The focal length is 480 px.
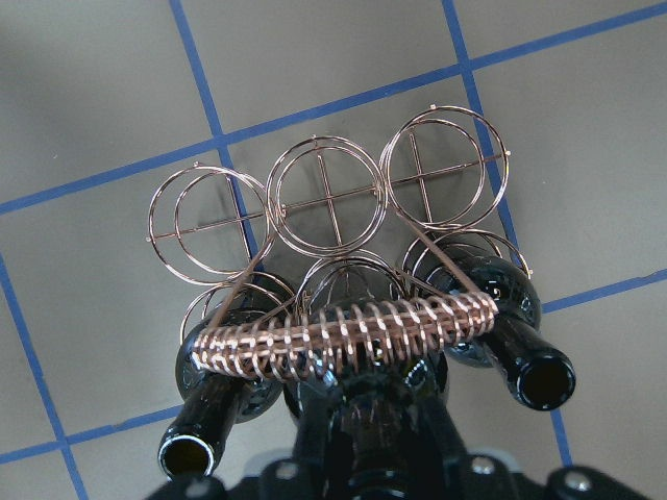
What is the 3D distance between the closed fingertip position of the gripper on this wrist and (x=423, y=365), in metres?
0.029

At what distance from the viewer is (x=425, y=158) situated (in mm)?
451

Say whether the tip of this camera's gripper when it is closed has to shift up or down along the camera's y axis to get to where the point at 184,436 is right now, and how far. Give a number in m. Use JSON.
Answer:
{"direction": "down", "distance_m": 0.024}

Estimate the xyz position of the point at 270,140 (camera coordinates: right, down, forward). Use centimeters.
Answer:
(-6.5, -10.0, 45.3)

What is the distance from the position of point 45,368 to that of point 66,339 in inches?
1.50

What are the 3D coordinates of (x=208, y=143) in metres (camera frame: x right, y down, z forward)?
(-0.123, -0.098, 0.454)

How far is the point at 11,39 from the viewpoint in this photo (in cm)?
44.8

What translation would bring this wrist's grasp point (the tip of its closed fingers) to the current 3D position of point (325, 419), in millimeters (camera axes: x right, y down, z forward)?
(-15, -10, -19)

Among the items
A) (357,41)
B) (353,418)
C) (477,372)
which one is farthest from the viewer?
(477,372)

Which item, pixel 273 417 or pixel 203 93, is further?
pixel 273 417

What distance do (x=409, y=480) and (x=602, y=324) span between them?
424 millimetres

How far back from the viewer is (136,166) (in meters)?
0.457

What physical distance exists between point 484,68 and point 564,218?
0.160m

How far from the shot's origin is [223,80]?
1.470 ft

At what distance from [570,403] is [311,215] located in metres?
0.316

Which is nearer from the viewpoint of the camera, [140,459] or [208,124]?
[208,124]

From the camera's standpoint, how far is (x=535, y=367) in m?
0.210

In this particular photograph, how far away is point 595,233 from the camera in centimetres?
45.7

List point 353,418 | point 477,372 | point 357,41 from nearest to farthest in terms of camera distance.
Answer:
point 353,418 < point 357,41 < point 477,372

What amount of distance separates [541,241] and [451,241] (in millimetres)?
100

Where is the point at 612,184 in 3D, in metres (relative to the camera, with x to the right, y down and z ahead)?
(0.257, -0.058, 0.452)

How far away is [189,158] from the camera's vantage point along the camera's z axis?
456 millimetres

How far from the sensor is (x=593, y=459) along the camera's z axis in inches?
18.90

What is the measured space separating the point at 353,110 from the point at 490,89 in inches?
5.03

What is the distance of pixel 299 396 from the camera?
18.3cm

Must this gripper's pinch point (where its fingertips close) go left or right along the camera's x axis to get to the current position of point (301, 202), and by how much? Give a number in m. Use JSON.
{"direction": "left", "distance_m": 0.047}

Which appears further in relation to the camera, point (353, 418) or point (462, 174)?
point (462, 174)
